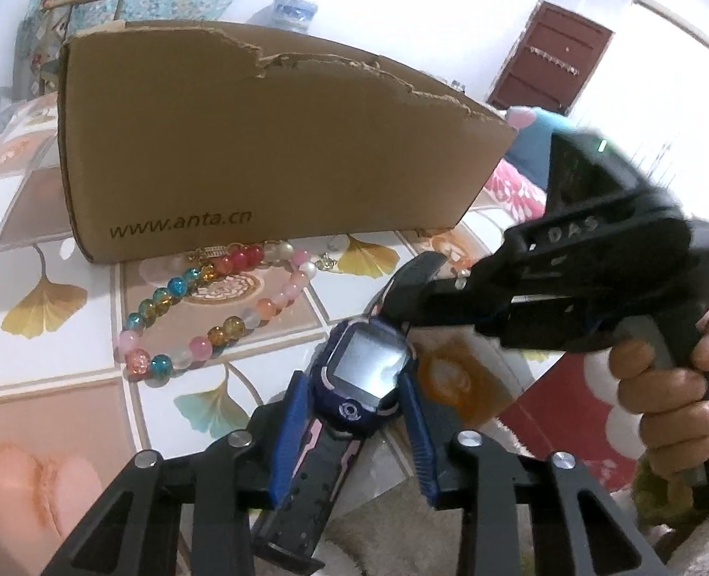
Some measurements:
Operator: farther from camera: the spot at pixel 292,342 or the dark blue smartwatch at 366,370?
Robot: The spot at pixel 292,342
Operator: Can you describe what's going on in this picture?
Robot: A dark smartwatch sits between the jaws of a gripper, over a surface patterned with leaves and squares. A colorful beaded bracelet and a brown cardboard box are behind it. On the right, a hand holds another black gripper device that reaches toward the watch.
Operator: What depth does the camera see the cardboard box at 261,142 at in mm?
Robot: 122 mm
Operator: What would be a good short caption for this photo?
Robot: Grippers reaching for a smartwatch beside a beaded bracelet
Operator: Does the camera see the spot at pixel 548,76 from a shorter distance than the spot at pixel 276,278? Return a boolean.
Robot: False
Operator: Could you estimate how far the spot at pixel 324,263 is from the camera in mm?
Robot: 176 mm
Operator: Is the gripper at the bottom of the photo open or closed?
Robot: It is open, with a gap between its two jaws.
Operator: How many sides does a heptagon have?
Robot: A heptagon has seven sides.
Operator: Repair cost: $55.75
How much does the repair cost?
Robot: $55.75
